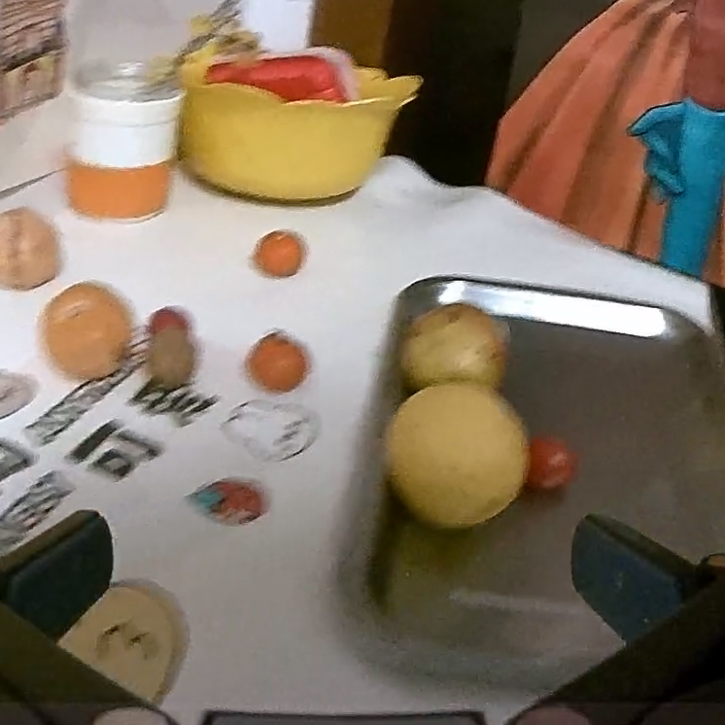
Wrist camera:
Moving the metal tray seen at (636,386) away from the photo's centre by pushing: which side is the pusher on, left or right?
Left
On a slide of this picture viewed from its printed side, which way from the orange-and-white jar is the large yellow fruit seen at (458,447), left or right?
Right
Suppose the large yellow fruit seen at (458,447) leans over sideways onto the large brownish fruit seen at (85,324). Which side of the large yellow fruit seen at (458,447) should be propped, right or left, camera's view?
Left
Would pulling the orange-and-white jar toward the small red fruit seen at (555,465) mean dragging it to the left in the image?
No
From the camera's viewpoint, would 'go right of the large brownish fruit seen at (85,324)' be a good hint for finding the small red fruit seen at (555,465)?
Yes
